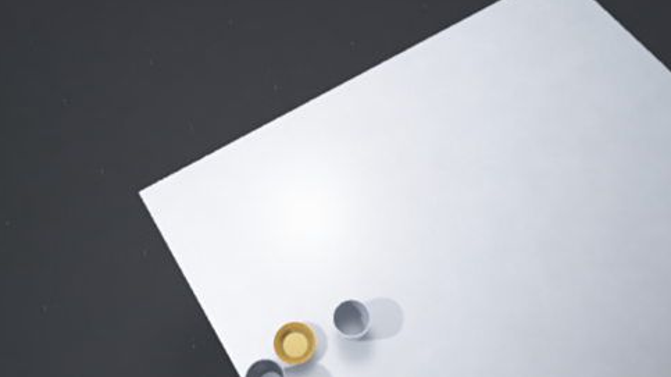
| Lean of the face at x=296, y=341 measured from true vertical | 89° |
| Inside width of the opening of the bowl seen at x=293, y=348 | 82 millimeters |
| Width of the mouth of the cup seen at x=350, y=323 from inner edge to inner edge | 70 millimeters |
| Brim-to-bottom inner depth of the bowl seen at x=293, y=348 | 26 millimeters |
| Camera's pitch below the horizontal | 63° |
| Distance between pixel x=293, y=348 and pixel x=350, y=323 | 126 millimeters |
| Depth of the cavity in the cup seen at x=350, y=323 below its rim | 62 millimeters |
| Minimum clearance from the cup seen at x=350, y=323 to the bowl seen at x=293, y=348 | 40 millimeters |
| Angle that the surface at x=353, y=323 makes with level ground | 0° |
